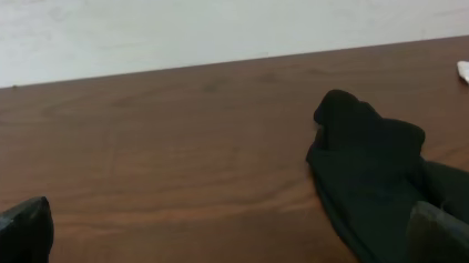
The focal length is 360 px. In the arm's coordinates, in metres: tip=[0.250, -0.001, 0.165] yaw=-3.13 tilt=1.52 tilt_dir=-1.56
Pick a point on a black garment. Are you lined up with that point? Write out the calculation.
Black garment: pixel (374, 175)
Going straight down, the gripper lands: below the picture
Error right in the picture: about 0.105 m
Error up in the picture: about 0.176 m
Picture right, in the arm's axes = (cos(yaw), sin(yaw)) = (cos(-3.13), sin(-3.13)) = (-1.000, -0.012)
Picture up, in the arm's axes = (-sin(yaw), cos(yaw)) = (0.012, -1.000)
Move = error right * picture right + error up * picture up = 0.105 * (-1.000, -0.012) + 0.176 * (0.012, -1.000) = (-0.103, -0.177) m
Target = tip + move = (0.250, -0.001) + (-0.103, -0.177) = (0.147, -0.178) m
Distance to move = sqrt((-0.103)^2 + (-0.177)^2) = 0.205 m
Lined up (within 0.02 m)? 0.205 >= 0.02, so no
